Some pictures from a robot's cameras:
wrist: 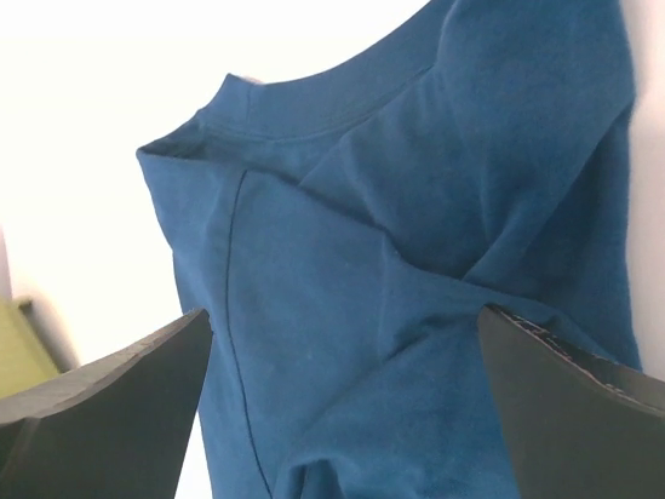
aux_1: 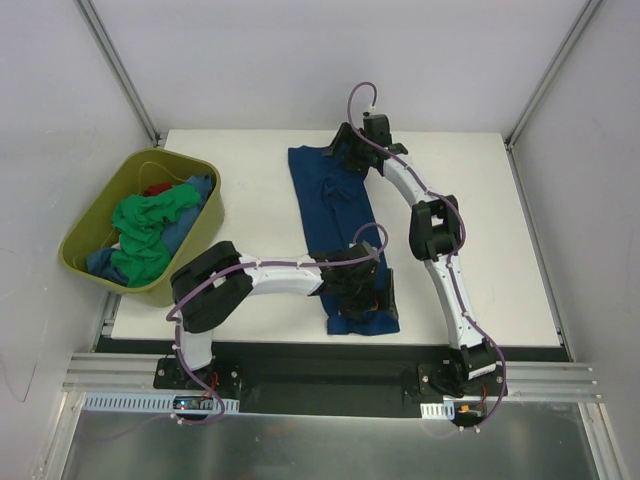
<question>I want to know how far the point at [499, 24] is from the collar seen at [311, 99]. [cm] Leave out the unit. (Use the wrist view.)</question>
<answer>8.9</answer>
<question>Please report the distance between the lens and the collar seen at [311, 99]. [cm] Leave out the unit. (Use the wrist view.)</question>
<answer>21.1</answer>
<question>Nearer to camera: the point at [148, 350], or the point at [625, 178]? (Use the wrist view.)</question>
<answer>point at [148, 350]</answer>
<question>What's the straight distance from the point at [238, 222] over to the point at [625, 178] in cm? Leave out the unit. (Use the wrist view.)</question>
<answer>15.9</answer>
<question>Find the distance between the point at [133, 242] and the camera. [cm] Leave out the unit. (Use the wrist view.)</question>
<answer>33.9</answer>
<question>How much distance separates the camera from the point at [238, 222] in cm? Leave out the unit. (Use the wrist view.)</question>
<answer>22.7</answer>
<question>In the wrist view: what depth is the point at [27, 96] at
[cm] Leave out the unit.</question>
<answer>45.4</answer>
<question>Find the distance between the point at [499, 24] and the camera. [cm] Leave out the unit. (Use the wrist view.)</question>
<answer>14.7</answer>
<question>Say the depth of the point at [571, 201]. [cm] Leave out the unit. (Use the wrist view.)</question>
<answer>14.5</answer>
